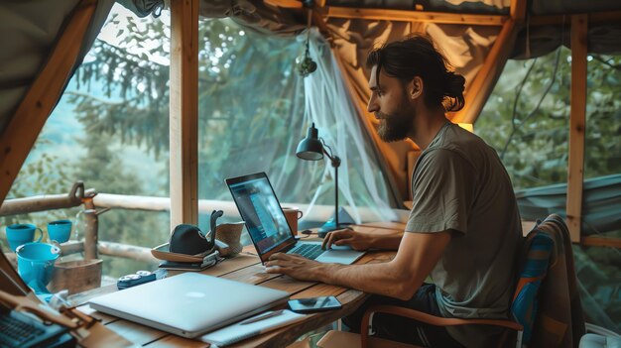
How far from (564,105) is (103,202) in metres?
4.89

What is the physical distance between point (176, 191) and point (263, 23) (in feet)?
3.97

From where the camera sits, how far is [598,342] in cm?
169

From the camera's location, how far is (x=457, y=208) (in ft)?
4.74

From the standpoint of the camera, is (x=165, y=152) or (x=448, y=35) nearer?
(x=448, y=35)

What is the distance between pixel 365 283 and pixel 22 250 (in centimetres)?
134

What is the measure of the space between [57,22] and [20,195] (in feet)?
16.8

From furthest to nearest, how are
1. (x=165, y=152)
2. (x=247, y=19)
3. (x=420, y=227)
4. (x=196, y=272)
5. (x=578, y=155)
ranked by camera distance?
(x=165, y=152) > (x=578, y=155) > (x=247, y=19) > (x=196, y=272) > (x=420, y=227)

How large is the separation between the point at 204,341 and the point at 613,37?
130 inches

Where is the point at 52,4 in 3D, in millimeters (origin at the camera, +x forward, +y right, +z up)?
(1563, -836, 549)

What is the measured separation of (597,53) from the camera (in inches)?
129

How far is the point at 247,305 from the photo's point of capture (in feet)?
4.21

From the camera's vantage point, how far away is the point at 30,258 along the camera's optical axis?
74.0 inches

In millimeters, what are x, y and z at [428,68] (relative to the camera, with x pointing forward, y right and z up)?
(1805, 439, 393)

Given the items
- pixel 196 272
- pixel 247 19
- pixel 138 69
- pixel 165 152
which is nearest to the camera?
pixel 196 272

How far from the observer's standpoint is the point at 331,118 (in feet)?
11.0

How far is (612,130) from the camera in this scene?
4.71 m

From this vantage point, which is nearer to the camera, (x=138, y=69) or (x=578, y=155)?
(x=578, y=155)

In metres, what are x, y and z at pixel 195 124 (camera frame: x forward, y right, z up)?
(2.28, -0.54, 0.23)

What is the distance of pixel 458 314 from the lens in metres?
1.58

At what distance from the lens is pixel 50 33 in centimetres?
157

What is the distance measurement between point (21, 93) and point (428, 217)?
1.33m

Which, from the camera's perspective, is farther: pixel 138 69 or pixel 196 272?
pixel 138 69
